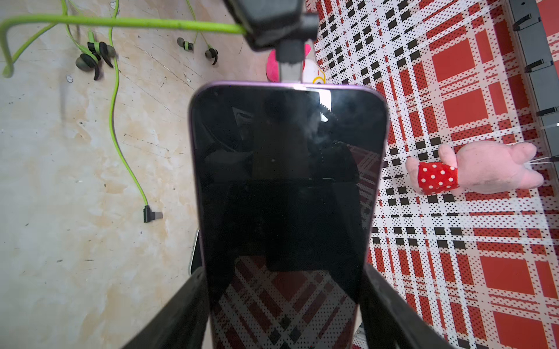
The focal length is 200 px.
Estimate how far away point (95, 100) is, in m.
0.24
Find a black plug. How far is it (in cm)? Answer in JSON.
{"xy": [290, 54], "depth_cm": 6.4}
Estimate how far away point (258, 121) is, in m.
0.07
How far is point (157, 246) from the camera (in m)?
0.26
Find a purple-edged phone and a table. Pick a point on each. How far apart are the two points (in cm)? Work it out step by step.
Purple-edged phone: at (287, 181), depth ≈ 7.9 cm
Table: at (60, 256), depth ≈ 19.9 cm
Offset across the image ≈ 24.1 cm
Depth offset = 19.9 - 7.9 = 12.0 cm
Distance = √(offset across the image² + depth offset²) = √(24.1² + 12.0²) = 26.9 cm
